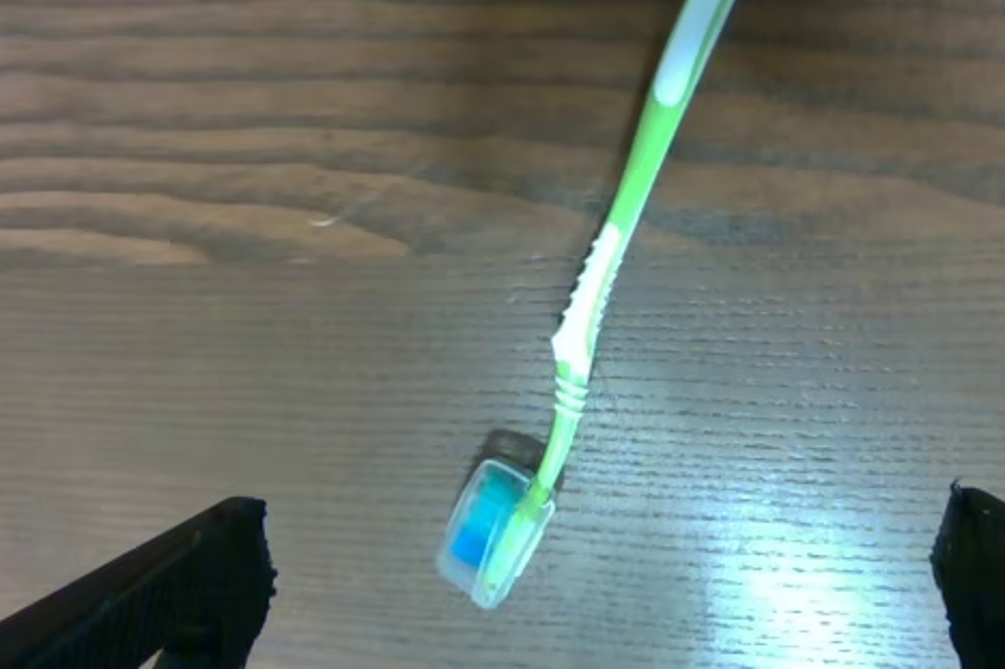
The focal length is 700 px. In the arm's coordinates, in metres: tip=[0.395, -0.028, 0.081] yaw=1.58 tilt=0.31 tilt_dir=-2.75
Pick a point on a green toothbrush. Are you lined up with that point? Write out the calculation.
Green toothbrush: at (504, 510)
Spot straight below the gripper: (627, 352)
Gap right in the image ≈ -0.031 m
Gap up in the image ≈ -0.041 m
Image right, in the arm's axes = (cos(yaw), sin(yaw)) = (cos(1.58), sin(1.58)) = (-0.009, 1.000)
Image up, in the arm's axes = (-sin(yaw), cos(yaw)) = (-1.000, -0.009)
Move = gap right * image right + gap up * image up = -0.031 * (-0.009, 1.000) + (-0.041) * (-1.000, -0.009) = (0.041, -0.031) m
Goal = tip + move = (0.395, -0.028) + (0.041, -0.031) = (0.436, -0.059) m
Length of the move = sqrt(0.041^2 + (-0.031)^2) = 0.051 m
Lined up (within 0.02 m)? 0.051 >= 0.02, so no
